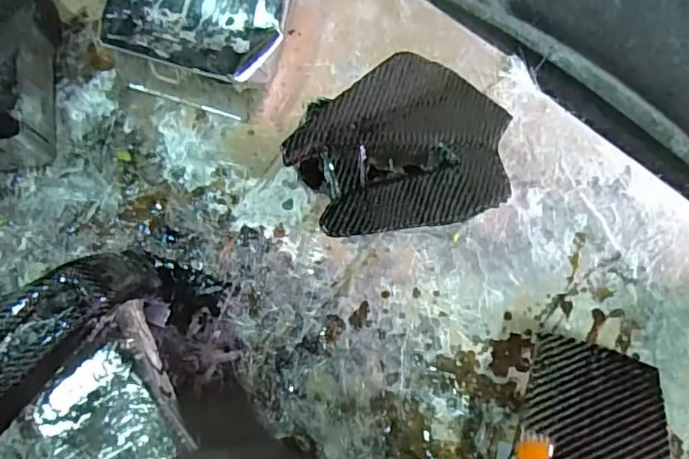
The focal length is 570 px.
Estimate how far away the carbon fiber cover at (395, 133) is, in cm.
48.9
